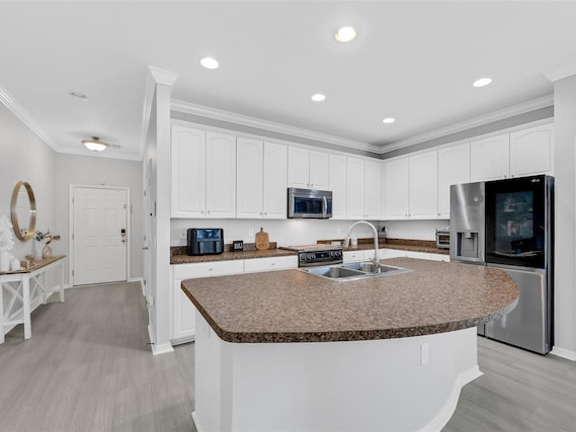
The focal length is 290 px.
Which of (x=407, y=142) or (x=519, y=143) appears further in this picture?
(x=407, y=142)

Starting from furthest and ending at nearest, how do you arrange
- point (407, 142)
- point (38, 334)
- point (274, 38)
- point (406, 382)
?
1. point (407, 142)
2. point (38, 334)
3. point (274, 38)
4. point (406, 382)

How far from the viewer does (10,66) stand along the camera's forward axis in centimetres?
276

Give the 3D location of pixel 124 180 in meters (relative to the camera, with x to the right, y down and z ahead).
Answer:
(-3.39, -0.74, 6.19)

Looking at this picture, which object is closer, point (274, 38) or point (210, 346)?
point (210, 346)

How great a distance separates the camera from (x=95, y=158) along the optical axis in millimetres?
5962

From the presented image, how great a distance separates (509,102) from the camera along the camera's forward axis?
10.5 feet

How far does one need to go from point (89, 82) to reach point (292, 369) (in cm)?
336

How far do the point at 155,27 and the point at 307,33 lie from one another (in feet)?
3.61

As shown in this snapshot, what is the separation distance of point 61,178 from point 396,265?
6287 millimetres

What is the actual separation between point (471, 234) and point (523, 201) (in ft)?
2.12

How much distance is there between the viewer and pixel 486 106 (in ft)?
10.9

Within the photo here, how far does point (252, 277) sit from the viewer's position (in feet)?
6.19

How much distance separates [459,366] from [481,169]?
2563 mm

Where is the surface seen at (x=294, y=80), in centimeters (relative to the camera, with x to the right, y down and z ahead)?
(7, -135, 287)

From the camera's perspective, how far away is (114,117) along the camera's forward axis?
4.06 m

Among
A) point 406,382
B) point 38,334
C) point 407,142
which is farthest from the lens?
point 407,142

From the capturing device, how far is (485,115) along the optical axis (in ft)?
11.7

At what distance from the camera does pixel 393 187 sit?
4.86m

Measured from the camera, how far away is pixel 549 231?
264 centimetres

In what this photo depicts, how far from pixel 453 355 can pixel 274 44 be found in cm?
259

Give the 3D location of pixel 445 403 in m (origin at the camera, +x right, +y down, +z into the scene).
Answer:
(0.99, 1.17, 1.75)

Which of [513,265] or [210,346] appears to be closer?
[210,346]
